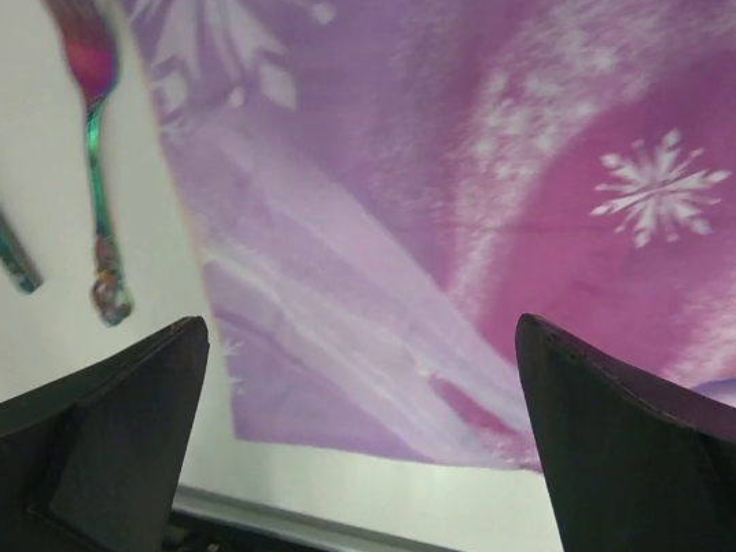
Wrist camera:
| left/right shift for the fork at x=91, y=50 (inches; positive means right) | -4.6 |
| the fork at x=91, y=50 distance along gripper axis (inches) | 5.3 |
